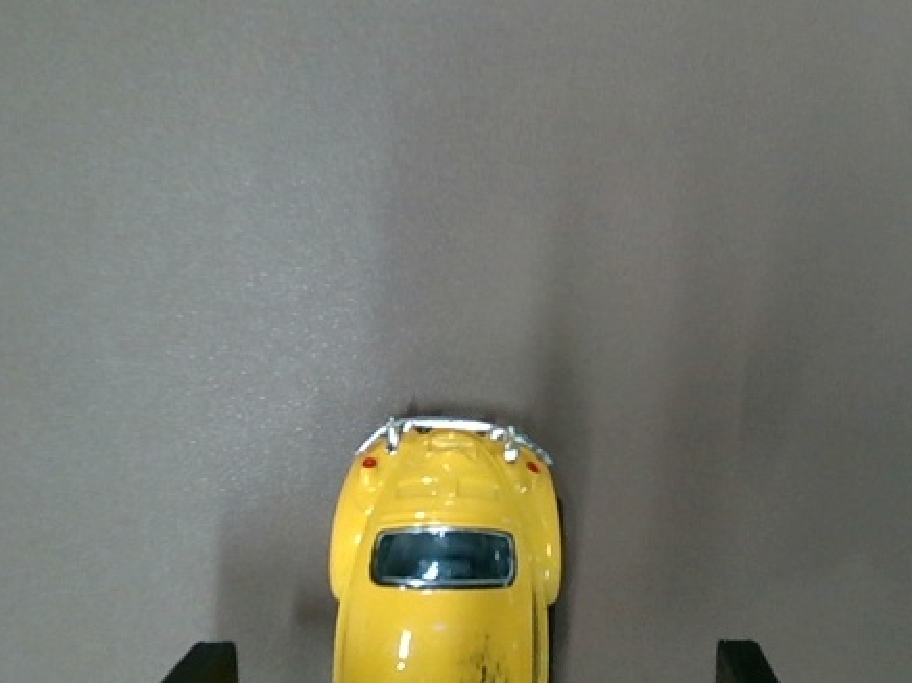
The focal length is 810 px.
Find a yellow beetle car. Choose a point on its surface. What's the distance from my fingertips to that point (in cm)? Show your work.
Where the fingertips would meet: pixel (479, 657), depth ≈ 16.4 cm
Yellow beetle car: pixel (447, 519), depth ≈ 14.2 cm
Forward = object depth − fingertip depth = 14.2 − 16.4 = -2.2 cm
Right of the fingertips ≈ -0.4 cm
Down from the fingertips ≈ -3.3 cm
Straight-line distance = √(forward² + right² + down²) = √((-2.2)² + (-0.4)² + (-3.3)²) = 4.0 cm
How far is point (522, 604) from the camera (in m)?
0.14
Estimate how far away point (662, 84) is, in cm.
17.3
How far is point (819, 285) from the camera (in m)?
0.18
